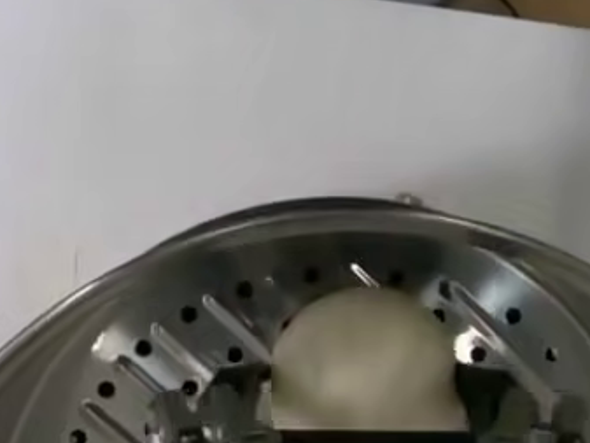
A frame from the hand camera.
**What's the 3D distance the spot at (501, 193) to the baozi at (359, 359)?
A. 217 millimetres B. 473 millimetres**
A

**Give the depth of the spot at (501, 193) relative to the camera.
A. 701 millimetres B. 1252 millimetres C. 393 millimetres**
C

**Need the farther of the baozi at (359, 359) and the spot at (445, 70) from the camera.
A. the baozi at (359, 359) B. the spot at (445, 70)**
B

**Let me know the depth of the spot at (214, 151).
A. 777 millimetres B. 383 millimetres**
B

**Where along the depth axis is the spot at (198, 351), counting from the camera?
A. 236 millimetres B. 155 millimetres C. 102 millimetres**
A

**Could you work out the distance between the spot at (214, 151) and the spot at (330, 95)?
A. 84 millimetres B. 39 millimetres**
A

